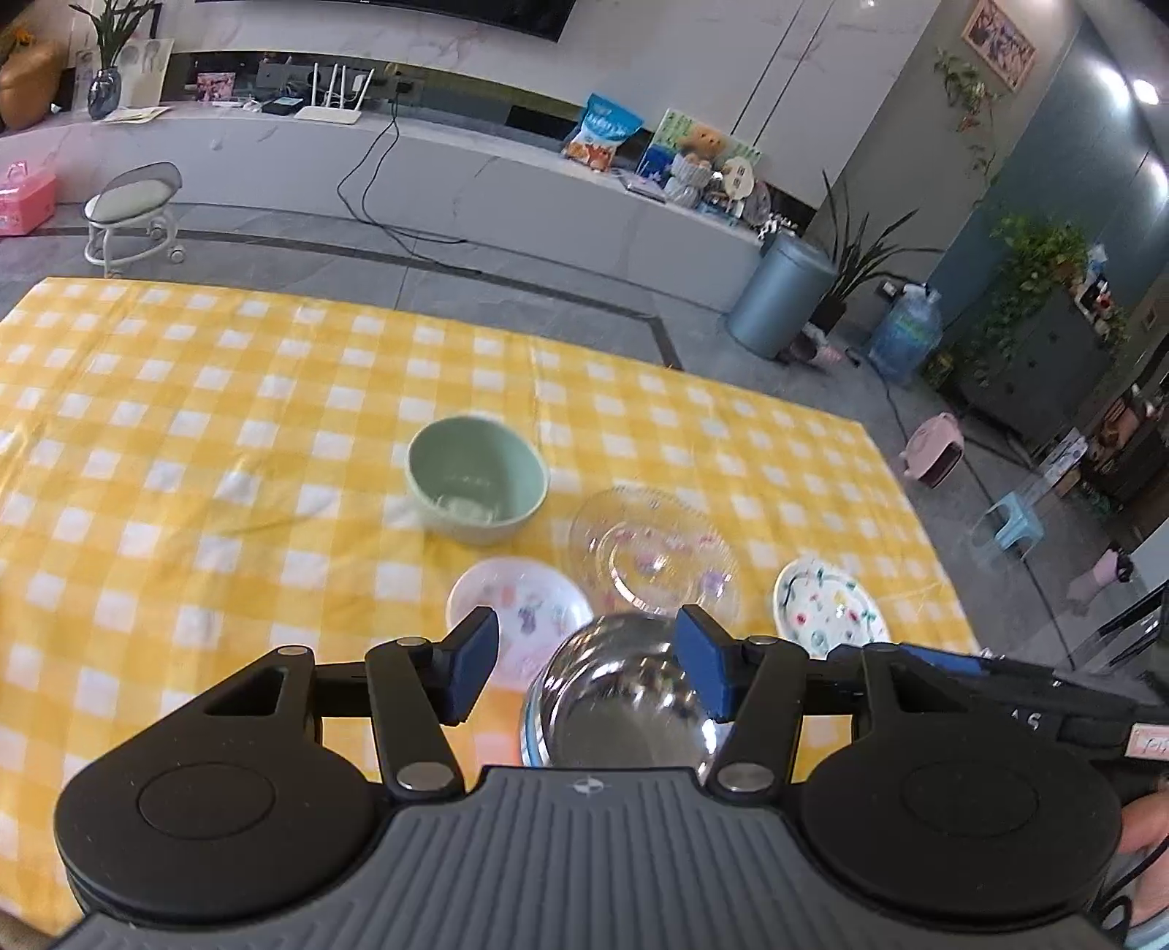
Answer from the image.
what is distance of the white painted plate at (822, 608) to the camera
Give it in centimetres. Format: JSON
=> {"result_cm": 46.6}
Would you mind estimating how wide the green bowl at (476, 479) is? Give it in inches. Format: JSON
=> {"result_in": 3.8}
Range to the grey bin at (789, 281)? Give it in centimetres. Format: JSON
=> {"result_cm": 159.8}
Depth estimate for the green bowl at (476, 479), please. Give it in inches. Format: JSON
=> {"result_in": 15.8}
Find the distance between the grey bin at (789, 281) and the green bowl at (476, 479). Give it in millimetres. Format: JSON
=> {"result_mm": 1556}
